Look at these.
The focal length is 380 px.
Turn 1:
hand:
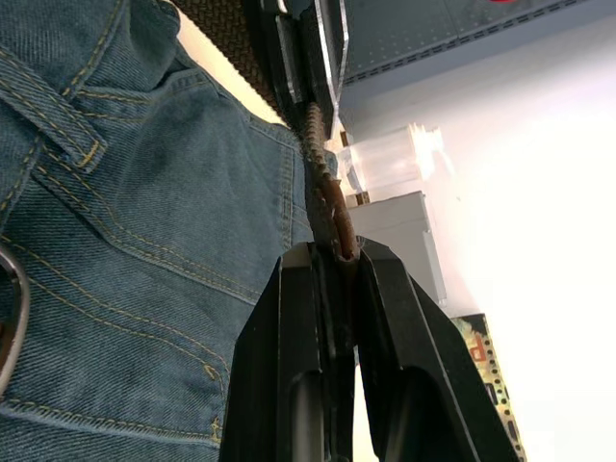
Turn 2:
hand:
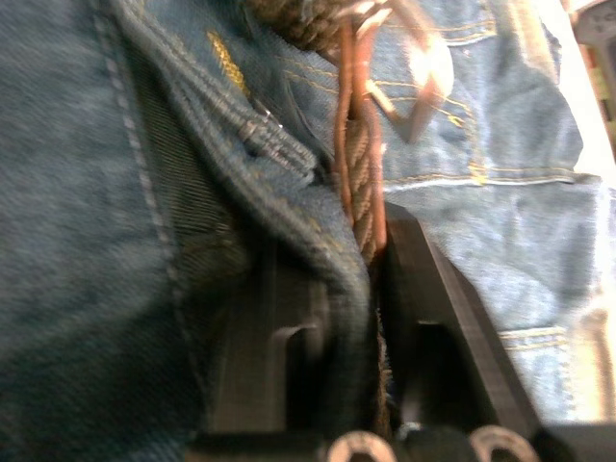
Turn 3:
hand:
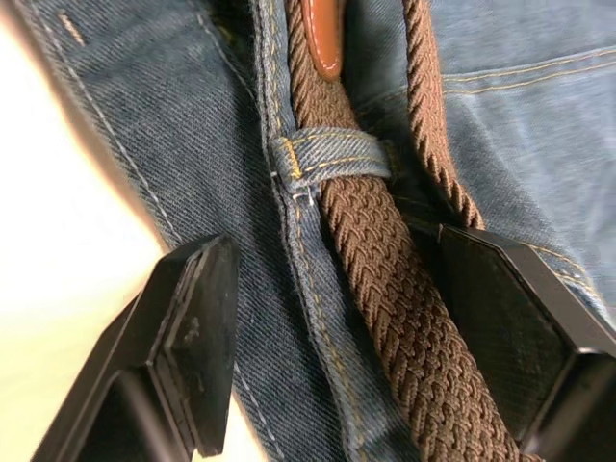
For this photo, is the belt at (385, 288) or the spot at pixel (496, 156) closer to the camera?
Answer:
The belt at (385, 288).
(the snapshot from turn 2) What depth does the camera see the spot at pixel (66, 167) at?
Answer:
~7.3 cm.
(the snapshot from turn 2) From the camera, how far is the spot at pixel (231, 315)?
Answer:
~6.3 cm.
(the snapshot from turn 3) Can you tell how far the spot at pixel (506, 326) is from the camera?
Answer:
~6.9 cm.
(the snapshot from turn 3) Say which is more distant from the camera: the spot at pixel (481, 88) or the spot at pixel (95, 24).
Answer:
The spot at pixel (481, 88).
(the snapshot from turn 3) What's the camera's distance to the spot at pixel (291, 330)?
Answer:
~9.3 cm.
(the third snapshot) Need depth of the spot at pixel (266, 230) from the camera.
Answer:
~9.7 cm.
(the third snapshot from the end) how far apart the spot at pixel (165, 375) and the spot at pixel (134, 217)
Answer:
~7.3 cm.
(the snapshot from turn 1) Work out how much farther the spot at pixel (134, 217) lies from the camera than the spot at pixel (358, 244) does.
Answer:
~9.5 cm.
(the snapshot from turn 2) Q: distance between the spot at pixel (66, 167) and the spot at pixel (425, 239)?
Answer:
~7.1 cm.
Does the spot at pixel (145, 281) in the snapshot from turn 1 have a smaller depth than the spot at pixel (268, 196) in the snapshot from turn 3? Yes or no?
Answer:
No.
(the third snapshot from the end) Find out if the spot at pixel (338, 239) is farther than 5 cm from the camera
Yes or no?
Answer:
Yes.
